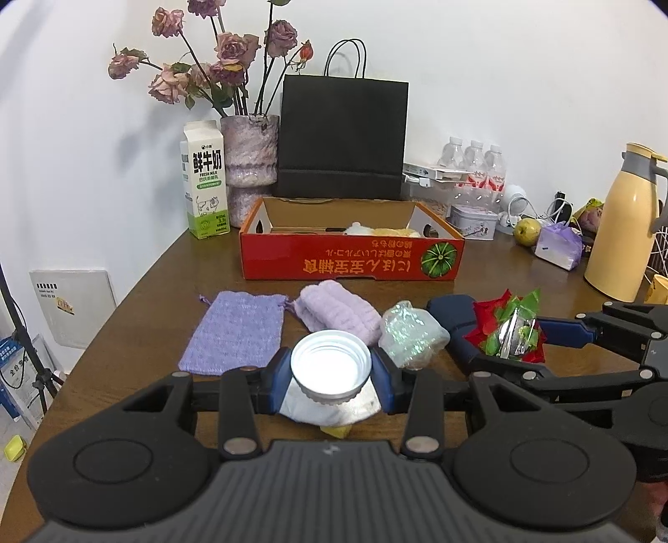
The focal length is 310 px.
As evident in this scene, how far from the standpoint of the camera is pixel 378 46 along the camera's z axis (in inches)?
22.27

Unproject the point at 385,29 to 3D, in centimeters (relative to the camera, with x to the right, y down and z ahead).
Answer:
(12.3, -57.6, 54.2)

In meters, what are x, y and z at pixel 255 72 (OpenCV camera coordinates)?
(-0.173, -0.463, 0.575)

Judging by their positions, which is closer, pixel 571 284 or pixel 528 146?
pixel 571 284

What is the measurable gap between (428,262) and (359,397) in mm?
270

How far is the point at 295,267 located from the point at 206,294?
128 millimetres

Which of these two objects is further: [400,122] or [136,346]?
[400,122]

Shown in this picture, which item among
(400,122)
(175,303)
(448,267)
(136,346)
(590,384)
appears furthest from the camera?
(400,122)

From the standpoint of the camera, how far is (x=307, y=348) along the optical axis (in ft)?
0.499

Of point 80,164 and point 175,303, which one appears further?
point 80,164

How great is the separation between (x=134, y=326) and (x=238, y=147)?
1.272 feet

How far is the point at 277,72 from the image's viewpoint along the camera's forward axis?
58.0 cm

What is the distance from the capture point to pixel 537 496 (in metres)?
0.037

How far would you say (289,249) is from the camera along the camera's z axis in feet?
1.352

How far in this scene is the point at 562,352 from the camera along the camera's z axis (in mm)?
305

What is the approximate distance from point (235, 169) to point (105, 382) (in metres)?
0.457

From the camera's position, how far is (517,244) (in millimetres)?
652

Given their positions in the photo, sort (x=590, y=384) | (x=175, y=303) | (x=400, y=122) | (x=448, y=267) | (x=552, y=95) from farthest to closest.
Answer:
(x=552, y=95)
(x=400, y=122)
(x=448, y=267)
(x=175, y=303)
(x=590, y=384)

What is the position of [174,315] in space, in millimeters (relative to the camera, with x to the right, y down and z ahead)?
(-192, 46, 345)

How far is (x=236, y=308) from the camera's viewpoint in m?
0.355

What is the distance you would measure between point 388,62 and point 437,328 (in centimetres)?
62.6

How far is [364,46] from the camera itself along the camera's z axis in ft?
1.845

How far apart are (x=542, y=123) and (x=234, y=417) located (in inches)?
38.23
